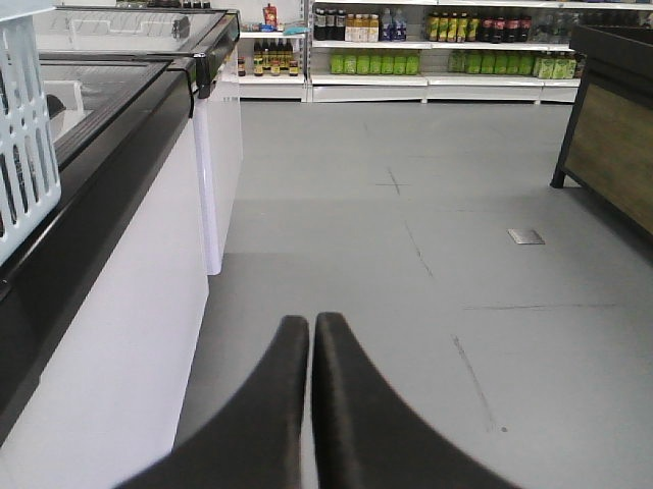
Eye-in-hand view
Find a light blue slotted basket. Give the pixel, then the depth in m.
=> (22, 133), 0.33m
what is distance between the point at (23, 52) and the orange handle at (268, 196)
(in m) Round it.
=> No orange handle in view, so I can't say.
